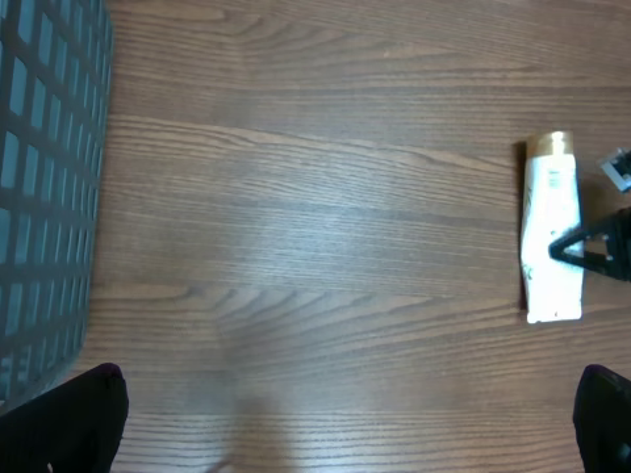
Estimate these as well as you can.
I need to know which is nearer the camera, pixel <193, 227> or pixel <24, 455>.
Pixel <24, 455> is the nearer one.
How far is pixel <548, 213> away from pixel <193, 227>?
That's roughly 37.2 cm.
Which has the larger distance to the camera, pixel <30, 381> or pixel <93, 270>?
Pixel <93, 270>, by depth.
